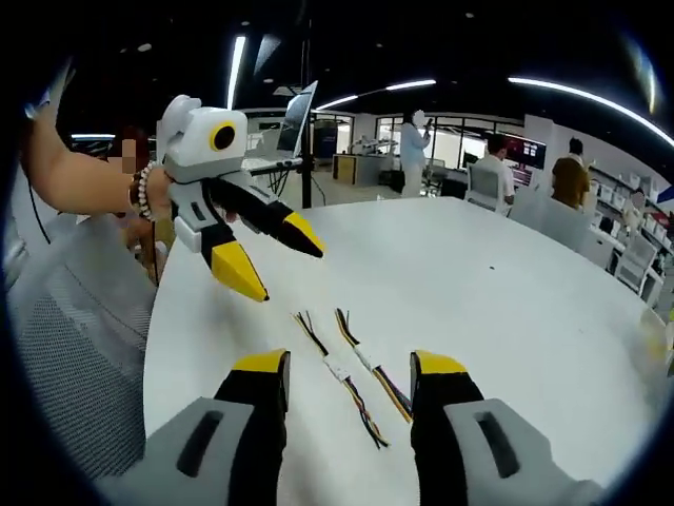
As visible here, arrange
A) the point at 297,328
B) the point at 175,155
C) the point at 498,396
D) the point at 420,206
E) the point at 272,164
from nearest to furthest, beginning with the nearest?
the point at 175,155, the point at 498,396, the point at 297,328, the point at 272,164, the point at 420,206

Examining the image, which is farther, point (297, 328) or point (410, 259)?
point (410, 259)

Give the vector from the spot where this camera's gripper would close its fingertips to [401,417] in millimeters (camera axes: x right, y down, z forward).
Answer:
(38, 84, 24)

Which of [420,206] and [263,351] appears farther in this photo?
[420,206]

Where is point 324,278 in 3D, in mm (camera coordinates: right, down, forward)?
(-31, 34, 340)

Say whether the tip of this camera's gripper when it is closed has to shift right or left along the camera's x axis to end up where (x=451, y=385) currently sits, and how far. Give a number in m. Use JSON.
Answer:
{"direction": "right", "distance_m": 0.030}

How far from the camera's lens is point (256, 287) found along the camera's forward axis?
13.9 cm

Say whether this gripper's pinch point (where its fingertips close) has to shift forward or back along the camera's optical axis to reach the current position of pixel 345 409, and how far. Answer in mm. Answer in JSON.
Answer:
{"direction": "forward", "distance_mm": 32}

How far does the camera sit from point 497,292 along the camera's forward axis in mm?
317

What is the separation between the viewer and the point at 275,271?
0.350 meters

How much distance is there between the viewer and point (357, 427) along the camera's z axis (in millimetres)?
144

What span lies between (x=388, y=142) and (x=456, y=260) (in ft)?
18.101

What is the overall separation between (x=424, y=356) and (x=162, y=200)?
254mm

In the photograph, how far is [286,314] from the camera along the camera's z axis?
26.4cm

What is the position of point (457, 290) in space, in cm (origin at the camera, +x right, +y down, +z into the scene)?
(18.0, 5.4, 32.2)

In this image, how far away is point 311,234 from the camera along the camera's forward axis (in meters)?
0.190

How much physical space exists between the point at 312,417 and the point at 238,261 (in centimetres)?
14.0

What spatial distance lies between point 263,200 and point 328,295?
0.163 metres

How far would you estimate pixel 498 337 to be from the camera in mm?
226

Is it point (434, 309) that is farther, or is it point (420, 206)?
point (420, 206)

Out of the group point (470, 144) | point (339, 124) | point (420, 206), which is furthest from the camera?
point (339, 124)

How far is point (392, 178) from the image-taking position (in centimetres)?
472.9

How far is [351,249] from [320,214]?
23.8 centimetres

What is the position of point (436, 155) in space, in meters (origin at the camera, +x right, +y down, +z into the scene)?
(2.612, -2.900, 5.534)

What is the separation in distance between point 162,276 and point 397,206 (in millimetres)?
729

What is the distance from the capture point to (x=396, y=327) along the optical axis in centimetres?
25.4

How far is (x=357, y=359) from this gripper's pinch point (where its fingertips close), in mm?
98
